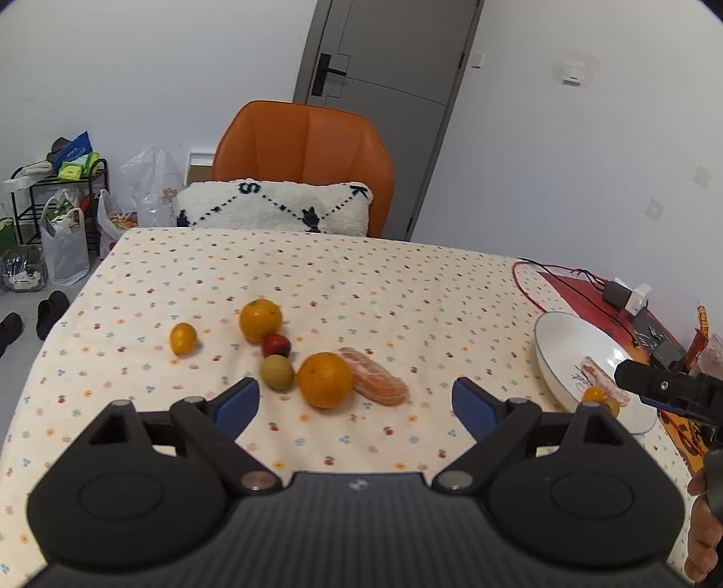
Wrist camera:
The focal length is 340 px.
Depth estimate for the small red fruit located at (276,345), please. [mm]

Depth: 266 mm.

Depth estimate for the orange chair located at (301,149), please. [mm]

Depth: 831 mm.

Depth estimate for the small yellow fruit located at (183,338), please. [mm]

Depth: 249 mm.

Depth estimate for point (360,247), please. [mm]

Depth: 494 mm.

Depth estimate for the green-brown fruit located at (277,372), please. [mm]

Depth: 245 mm.

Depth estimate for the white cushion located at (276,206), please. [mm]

Depth: 726 mm.

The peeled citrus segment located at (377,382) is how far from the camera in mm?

Roughly 259 mm from the viewpoint.

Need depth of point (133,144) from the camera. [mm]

1354 mm or so.

